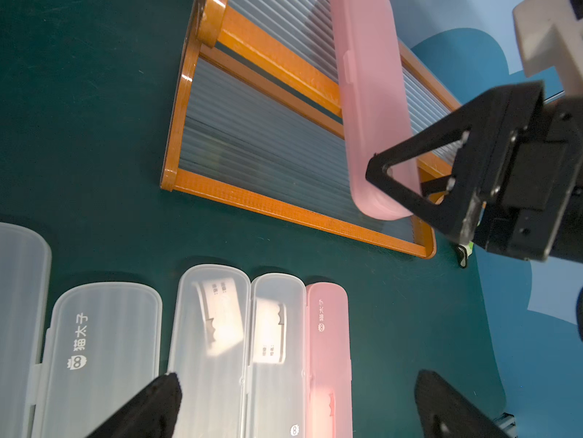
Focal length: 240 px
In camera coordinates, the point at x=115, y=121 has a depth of 9.8 in.
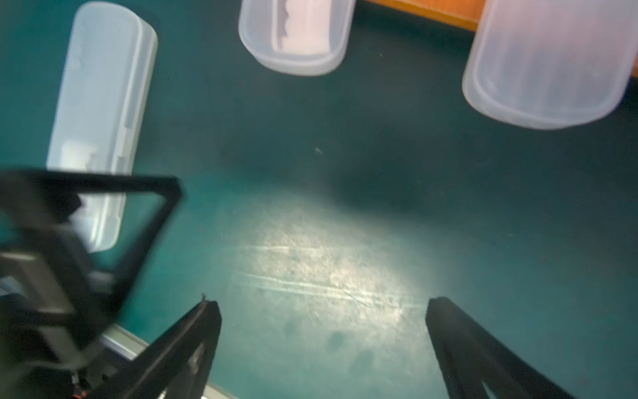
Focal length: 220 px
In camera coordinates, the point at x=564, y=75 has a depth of 4.9 in.
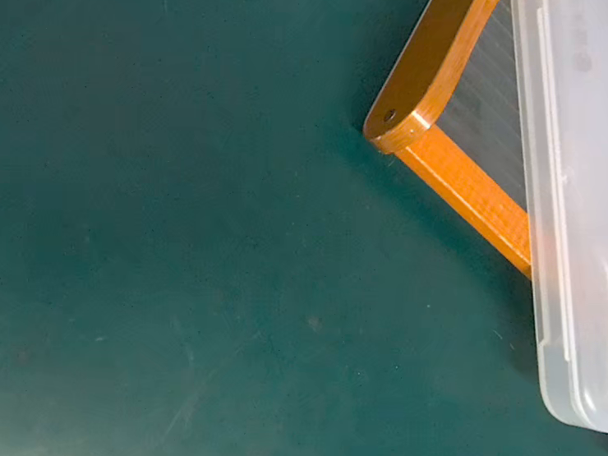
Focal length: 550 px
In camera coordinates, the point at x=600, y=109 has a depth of 11.3 in.
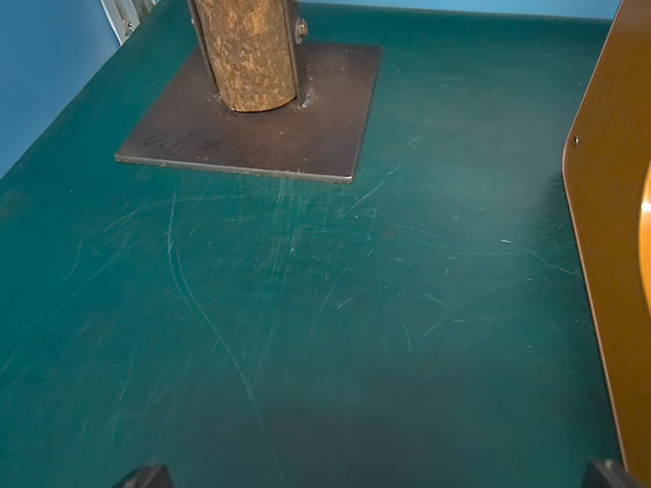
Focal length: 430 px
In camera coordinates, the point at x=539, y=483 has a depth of 5.5 in.
